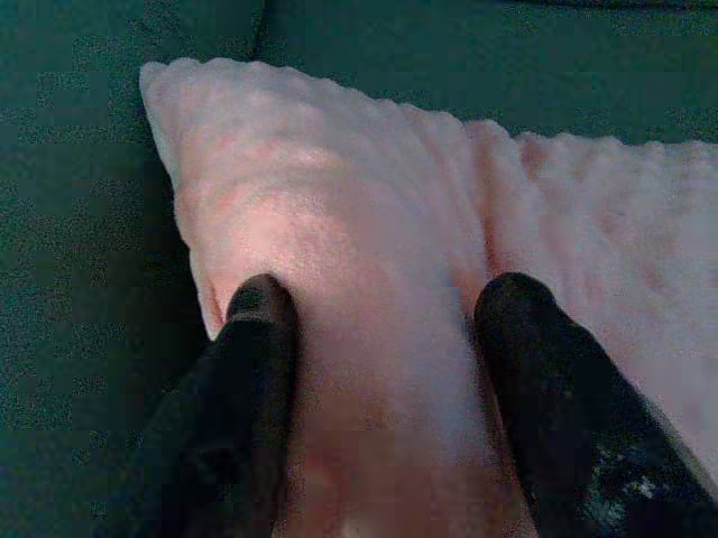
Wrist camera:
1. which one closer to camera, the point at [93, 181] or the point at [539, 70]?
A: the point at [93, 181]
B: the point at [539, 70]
A: the point at [93, 181]
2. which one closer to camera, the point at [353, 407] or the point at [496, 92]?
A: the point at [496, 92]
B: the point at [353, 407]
B: the point at [353, 407]
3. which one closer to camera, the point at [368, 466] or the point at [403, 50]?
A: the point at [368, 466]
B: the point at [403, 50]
A: the point at [368, 466]
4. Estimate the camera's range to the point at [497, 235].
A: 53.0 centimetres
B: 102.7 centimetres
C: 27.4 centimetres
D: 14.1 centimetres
D: 14.1 centimetres
